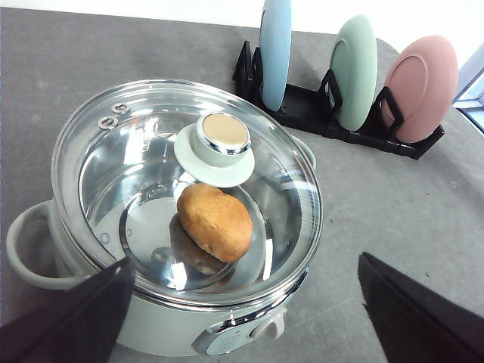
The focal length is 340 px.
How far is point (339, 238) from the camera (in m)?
0.519
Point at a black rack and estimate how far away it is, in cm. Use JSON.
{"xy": [308, 110], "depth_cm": 70.0}
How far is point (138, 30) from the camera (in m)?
0.686
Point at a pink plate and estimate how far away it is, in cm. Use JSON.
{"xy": [422, 76], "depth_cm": 61.7}
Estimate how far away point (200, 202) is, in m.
0.346
